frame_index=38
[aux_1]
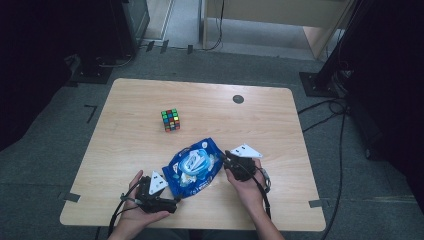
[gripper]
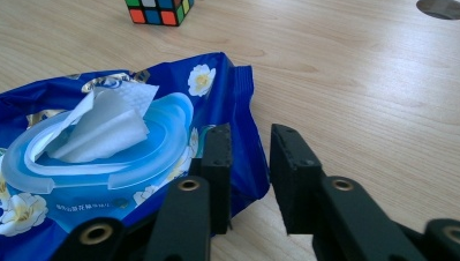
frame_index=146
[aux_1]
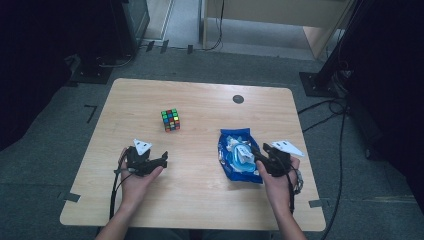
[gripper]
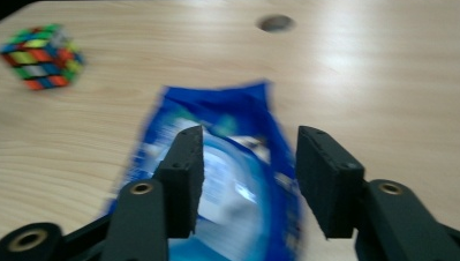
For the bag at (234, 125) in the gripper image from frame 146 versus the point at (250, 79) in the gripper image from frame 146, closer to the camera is the bag at (234, 125) in the gripper image from frame 146.
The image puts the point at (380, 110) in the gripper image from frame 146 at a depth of 23 cm.
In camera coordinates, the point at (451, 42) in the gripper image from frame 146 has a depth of 27 cm.
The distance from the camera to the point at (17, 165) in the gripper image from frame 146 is 25 cm.
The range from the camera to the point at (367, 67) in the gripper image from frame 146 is 27 cm.
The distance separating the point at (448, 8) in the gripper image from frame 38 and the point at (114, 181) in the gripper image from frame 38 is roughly 36 cm.
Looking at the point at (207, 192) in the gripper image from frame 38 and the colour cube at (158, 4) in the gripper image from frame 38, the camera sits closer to the point at (207, 192) in the gripper image from frame 38.
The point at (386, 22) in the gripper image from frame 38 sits 26 cm from the camera.
